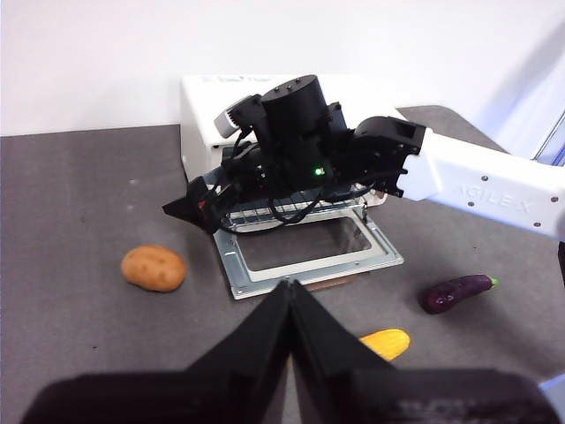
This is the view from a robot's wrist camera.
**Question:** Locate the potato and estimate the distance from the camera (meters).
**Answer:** x=154, y=267, 0.569 m

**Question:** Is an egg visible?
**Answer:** No

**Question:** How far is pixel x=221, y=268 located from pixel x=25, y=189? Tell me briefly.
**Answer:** 0.382 m

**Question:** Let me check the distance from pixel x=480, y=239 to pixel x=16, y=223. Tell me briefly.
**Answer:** 0.835 m

